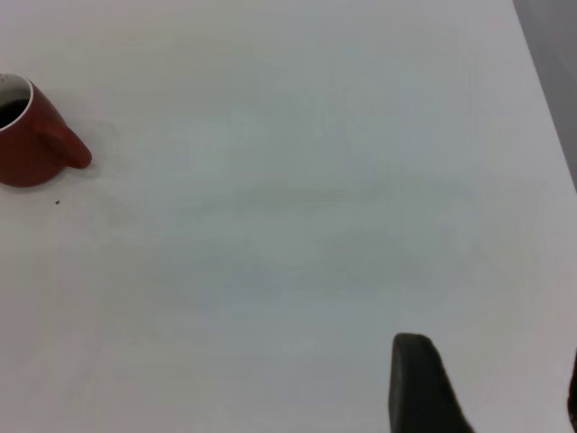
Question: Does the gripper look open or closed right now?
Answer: Can't tell for sure

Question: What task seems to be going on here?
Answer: Unclear, perhaps reaching for something

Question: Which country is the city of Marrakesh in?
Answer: Marrakesh is in Morocco.

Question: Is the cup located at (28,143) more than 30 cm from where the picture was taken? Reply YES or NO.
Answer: YES

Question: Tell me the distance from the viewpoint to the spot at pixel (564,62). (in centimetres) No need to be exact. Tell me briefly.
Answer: Looking through the camera, the spot at pixel (564,62) is about 56 cm away.

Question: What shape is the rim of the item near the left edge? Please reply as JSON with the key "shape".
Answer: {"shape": "round"}

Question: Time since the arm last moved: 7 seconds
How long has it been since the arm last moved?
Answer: It has been 7 seconds since the arm last moved.

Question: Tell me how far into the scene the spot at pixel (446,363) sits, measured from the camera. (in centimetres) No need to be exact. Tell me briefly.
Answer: From the lens, the spot at pixel (446,363) is about 37 cm away.

